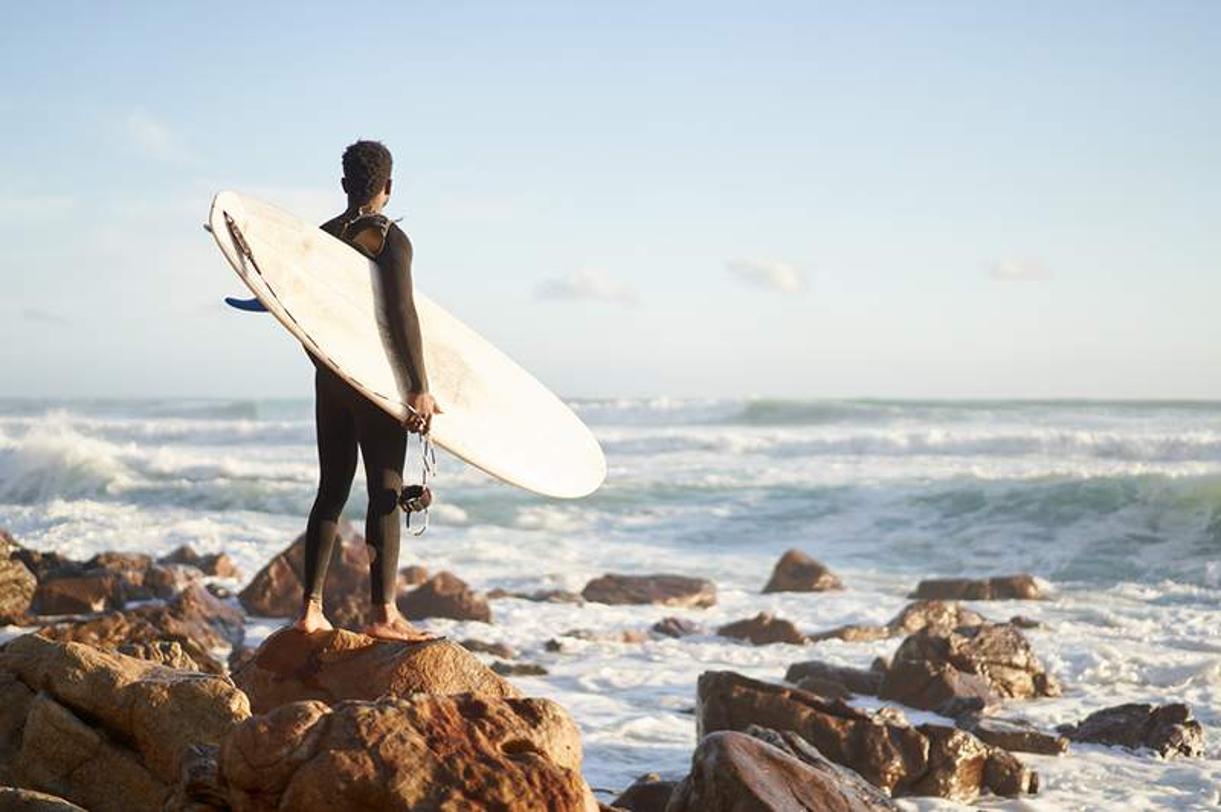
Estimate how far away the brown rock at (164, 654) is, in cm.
539.8
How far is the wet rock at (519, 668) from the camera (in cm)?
939.8
